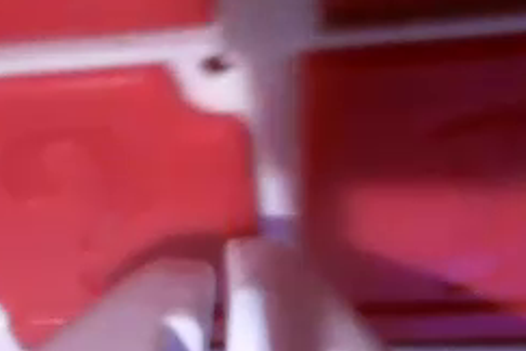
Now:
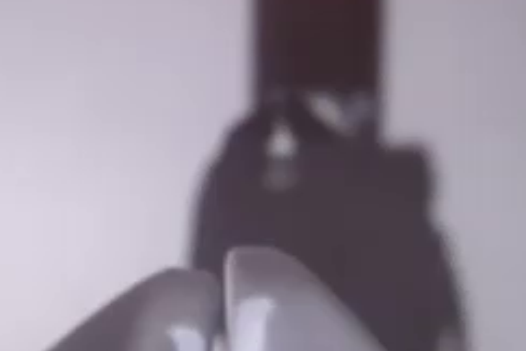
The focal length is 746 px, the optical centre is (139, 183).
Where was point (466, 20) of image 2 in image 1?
out of view
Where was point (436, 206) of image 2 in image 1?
out of view
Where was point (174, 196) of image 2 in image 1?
out of view
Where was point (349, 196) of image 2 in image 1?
out of view
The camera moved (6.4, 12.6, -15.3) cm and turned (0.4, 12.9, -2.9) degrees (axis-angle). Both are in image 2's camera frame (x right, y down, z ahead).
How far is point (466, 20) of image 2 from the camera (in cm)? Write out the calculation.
Same point in image 1: out of view, so can't triangulate
Depth ≈ 25.7 cm
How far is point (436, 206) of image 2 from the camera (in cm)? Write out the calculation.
Same point in image 1: out of view, so can't triangulate
Depth ≈ 26.0 cm
